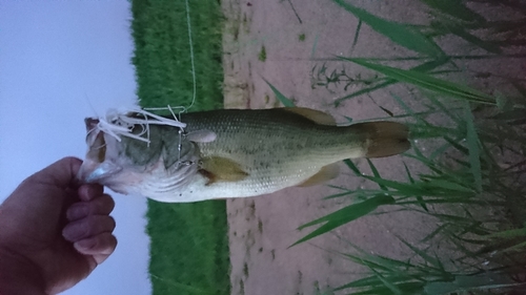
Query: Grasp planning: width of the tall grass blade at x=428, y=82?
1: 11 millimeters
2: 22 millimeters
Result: 2
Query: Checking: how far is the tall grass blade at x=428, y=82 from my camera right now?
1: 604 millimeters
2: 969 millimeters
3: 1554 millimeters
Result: 2
